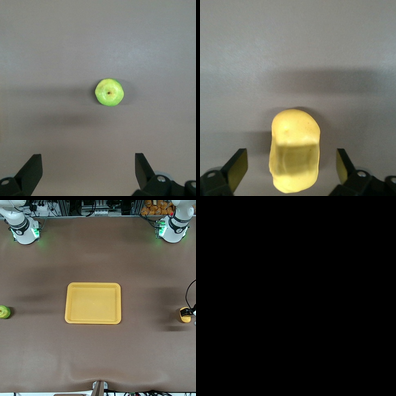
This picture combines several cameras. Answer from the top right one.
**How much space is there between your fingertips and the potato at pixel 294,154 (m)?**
Around 0.008 metres, I'd say.

